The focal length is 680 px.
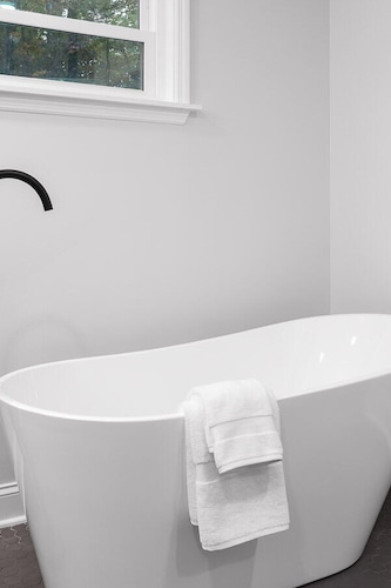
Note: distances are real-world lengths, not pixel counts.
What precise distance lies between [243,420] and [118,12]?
1.80m

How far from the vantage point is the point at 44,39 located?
2.54 m

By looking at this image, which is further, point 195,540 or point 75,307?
point 75,307

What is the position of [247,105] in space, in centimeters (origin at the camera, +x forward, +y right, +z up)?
(295, 23, 84)

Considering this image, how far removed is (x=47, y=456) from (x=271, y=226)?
5.43 feet

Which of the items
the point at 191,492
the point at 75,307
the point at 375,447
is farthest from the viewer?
the point at 75,307

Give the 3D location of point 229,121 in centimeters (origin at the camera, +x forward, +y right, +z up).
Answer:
(291, 15, 76)

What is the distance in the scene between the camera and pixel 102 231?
2.64 m

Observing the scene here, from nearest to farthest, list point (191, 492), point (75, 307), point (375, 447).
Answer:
point (191, 492)
point (375, 447)
point (75, 307)

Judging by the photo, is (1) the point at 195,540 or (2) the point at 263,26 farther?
(2) the point at 263,26

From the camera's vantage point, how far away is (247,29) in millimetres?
2910

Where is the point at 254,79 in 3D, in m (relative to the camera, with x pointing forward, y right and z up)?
(2.96, 0.26, 0.96)

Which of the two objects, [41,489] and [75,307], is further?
[75,307]

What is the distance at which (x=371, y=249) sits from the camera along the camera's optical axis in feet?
9.97

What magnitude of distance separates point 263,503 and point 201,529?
18cm

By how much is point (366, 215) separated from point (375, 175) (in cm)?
19

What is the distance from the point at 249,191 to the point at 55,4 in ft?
3.69

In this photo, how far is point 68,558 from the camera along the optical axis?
189cm

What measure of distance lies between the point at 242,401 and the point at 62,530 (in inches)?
22.8

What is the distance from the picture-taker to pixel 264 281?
308cm

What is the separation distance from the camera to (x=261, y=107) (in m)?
2.99

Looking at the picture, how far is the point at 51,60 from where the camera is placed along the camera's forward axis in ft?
8.41

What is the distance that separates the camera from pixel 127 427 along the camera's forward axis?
1.71 m
